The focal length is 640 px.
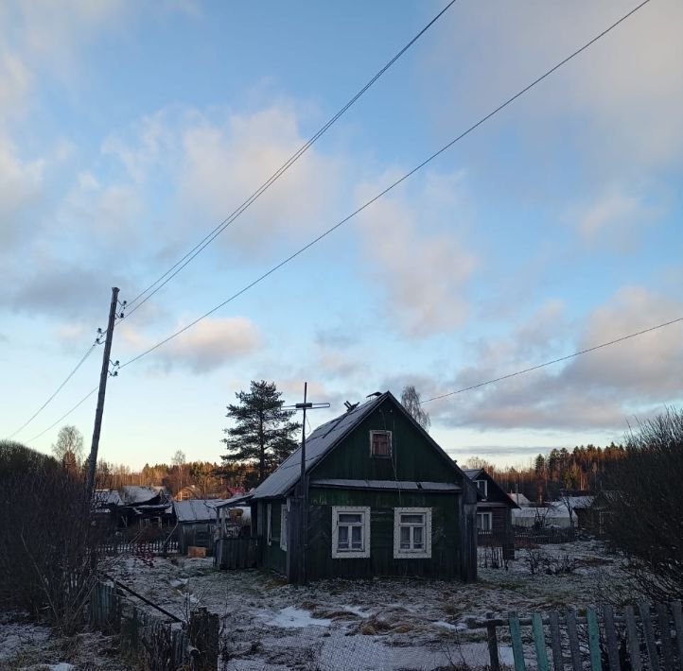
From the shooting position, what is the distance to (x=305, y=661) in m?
10.8

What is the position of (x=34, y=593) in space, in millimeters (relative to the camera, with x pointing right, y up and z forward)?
(-6642, -5578, 13820)

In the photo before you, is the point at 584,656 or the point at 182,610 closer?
the point at 584,656

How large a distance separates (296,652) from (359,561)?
10.1 m

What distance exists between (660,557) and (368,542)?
41.8 ft

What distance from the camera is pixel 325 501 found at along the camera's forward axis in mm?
21469

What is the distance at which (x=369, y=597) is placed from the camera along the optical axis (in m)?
18.4

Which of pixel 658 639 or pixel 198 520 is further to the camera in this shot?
pixel 198 520

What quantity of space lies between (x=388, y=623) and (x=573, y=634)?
6794 millimetres

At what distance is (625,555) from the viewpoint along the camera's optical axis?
11.0 meters

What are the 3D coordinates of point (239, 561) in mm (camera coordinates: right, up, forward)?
(-4125, -9190, 25906)

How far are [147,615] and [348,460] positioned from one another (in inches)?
498

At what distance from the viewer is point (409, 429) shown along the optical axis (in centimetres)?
2314

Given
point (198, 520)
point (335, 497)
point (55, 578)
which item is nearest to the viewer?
point (55, 578)

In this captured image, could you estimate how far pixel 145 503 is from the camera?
5600 cm

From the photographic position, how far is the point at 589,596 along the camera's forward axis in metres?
18.1

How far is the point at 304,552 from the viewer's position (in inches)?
813

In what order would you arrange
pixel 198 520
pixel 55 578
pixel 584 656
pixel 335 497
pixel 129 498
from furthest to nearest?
pixel 129 498, pixel 198 520, pixel 335 497, pixel 55 578, pixel 584 656

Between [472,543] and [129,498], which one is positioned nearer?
[472,543]

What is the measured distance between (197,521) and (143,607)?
79.3 feet

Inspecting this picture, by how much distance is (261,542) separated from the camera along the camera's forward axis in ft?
85.6

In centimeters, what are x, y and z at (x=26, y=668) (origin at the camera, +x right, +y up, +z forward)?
(-491, -519, 994)

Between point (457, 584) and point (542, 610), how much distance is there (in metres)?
5.89
